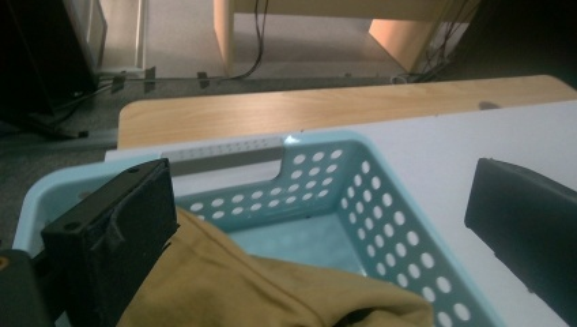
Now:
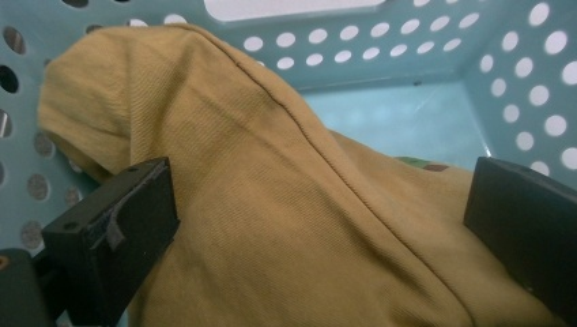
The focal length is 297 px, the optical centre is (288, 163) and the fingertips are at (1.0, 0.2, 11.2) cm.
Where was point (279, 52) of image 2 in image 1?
[213, 209]
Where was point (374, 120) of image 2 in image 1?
[282, 244]
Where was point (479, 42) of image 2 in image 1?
[338, 191]
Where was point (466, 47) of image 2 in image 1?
[332, 193]
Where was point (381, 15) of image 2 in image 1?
[274, 184]
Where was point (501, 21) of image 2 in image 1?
[344, 181]
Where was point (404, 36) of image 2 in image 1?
[292, 192]
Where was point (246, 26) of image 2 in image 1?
[192, 198]
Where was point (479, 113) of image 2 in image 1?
[348, 234]
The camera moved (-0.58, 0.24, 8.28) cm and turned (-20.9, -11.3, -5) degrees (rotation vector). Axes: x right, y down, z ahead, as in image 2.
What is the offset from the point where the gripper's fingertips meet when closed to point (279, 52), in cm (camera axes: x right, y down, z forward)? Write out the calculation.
Same point in image 1: (213, 209)
Lens distortion: small
Without the rotation = (213, 209) rotated by (20.9, 11.3, 5) degrees = (274, 95)
Disparity in y = 95 - 52 = 43 px
Pixels from centre = 95 - 163 = -68 px
Depth = (focal length * move down - pixels from centre * move ahead) / disparity = (297 * 0.24 - (-68) * 8.28) / 43 = (71.28 - (-563.04)) / 43 = 634.32 / 43 = 14.8 cm
Right of the camera = (x - centre x) * depth / focal length = (279 - 288) * 14.8 / 297 = -0.4 cm
Down from the camera = (y - centre y) * depth / focal length = (52 - 163) * 14.8 / 297 = -5.5 cm
From the fingertips = (right, down, depth) - fingertips = (-0.4, -5.5, 14.8) - (1.0, 0.2, 11.2) = (-1.4, -5.7, 3.6) cm
If I closed now, would that point be between the fingertips? no
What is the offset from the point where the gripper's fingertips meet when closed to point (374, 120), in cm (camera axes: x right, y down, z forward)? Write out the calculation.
Same point in image 1: (282, 244)
Lens distortion: small
Without the rotation = (282, 244) rotated by (20.9, 11.3, 5) degrees = (339, 136)
Disparity in x = 339 - 374 = -35 px
Pixels from centre = 339 - 288 = 51 px
Depth = (focal length * move right - pixels from centre * move ahead) / disparity = (297 * (-0.58) - 51 * 8.28) / (-35) = (-172.26 - 422.28) / (-35) = -594.54 / (-35) = 17.0 cm
Right of the camera = (x - centre x) * depth / focal length = (374 - 288) * 17.0 / 297 = 4.9 cm
Down from the camera = (y - centre y) * depth / focal length = (120 - 163) * 17.0 / 297 = -2.5 cm
From the fingertips = (right, down, depth) - fingertips = (4.9, -2.5, 17.0) - (1.0, 0.2, 11.2) = (3.9, -2.7, 5.8) cm
If I closed now, would that point be between the fingertips? no
